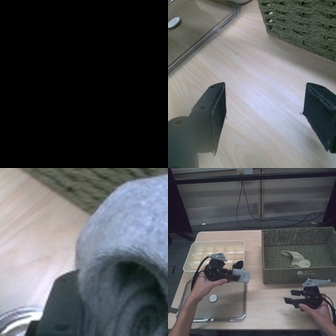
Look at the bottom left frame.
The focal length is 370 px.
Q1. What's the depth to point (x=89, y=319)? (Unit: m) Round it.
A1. 0.09 m

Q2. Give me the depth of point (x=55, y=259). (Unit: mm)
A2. 253 mm

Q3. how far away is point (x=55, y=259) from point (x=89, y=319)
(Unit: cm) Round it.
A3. 17 cm

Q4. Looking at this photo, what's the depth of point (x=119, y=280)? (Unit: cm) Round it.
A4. 8 cm

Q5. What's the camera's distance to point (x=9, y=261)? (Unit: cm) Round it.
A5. 25 cm

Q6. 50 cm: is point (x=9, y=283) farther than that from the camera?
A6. No

